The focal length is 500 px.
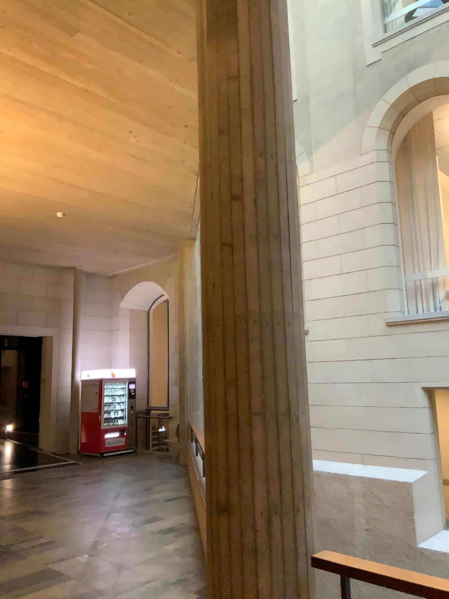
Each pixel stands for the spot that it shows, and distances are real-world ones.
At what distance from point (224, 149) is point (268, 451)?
59.8 inches

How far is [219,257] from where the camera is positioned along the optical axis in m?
2.52

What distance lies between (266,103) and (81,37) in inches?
103

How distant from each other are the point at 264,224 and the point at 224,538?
1.49m

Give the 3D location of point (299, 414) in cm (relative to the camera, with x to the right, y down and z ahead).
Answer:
(37, 58, 240)

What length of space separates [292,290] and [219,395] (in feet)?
2.07

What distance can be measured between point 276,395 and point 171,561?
10.3 feet

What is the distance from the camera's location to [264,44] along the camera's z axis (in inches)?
104

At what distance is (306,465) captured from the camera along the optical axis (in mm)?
2387

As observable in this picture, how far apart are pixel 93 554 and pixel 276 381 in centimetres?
351

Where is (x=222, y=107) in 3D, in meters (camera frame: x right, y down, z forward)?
(-0.01, -0.99, 2.65)

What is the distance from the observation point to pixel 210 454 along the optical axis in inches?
94.6

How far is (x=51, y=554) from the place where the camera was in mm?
4730

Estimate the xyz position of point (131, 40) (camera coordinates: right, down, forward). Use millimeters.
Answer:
(-838, -2291, 4504)

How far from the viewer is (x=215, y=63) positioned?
8.98 ft

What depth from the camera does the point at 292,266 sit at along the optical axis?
2510 mm

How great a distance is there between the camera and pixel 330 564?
2150mm

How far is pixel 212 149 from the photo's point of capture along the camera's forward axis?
268cm
